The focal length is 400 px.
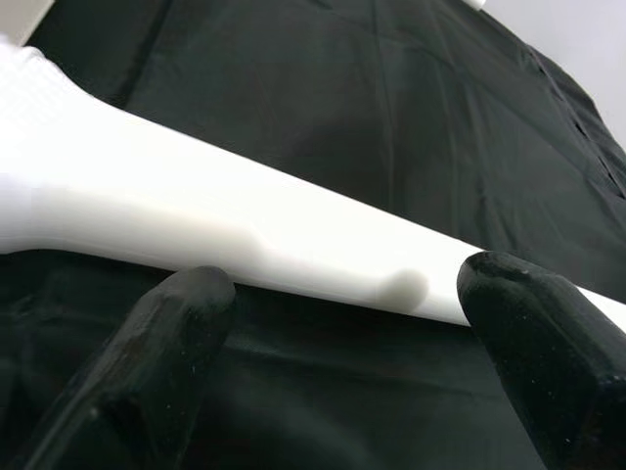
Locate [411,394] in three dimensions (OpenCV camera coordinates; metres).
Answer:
(0.033, 0.056, 0.137)

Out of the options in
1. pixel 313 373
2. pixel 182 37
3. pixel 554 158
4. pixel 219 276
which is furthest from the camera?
pixel 554 158

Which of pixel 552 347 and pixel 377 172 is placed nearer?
pixel 552 347

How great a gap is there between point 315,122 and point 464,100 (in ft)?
0.56

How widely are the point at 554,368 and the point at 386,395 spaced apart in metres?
0.08

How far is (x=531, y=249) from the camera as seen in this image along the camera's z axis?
23.5 centimetres

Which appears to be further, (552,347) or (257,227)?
(257,227)

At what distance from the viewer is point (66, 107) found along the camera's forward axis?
0.09 meters

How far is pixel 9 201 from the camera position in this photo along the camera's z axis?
87 mm

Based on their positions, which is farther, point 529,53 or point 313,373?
point 529,53

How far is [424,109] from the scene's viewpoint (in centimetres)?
25.9

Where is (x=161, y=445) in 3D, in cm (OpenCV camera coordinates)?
(-2.6, 3.6, 6.6)

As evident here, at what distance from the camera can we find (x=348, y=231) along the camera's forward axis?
0.12m

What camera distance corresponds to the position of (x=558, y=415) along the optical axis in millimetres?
65

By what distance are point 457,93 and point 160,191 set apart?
0.27 metres

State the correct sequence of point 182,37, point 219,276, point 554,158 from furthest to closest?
point 554,158 > point 182,37 > point 219,276

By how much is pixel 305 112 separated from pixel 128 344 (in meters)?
0.15

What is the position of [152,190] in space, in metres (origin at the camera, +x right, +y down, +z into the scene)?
(-0.040, -0.011, 0.096)

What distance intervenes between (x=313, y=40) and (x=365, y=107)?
5.1 centimetres

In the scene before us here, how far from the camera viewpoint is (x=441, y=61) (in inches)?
12.86

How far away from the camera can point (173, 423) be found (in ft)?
0.23

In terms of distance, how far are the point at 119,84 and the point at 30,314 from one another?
0.271 ft

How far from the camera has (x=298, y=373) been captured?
0.12 metres
